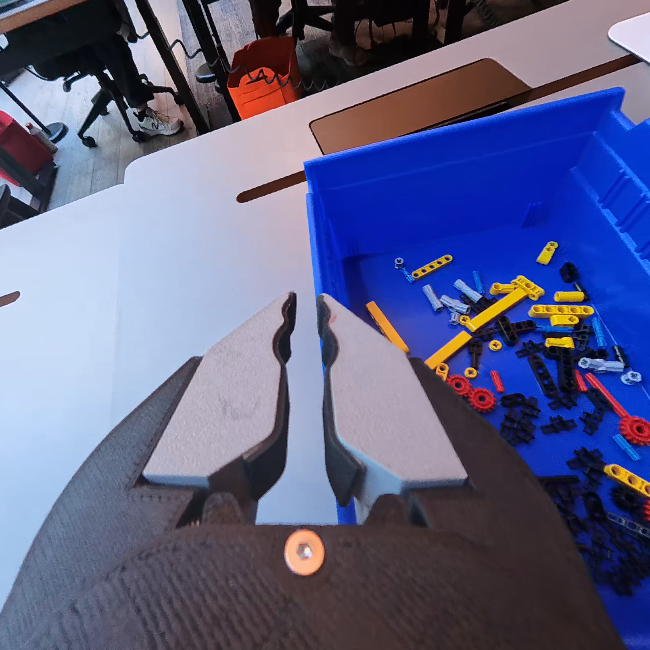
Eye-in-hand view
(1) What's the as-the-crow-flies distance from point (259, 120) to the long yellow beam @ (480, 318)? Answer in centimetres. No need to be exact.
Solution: 42 cm
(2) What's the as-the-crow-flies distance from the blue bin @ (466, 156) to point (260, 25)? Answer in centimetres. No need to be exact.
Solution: 202 cm
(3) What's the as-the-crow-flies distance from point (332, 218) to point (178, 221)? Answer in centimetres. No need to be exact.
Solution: 22 cm
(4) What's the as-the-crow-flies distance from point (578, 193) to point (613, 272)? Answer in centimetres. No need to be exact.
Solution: 7 cm
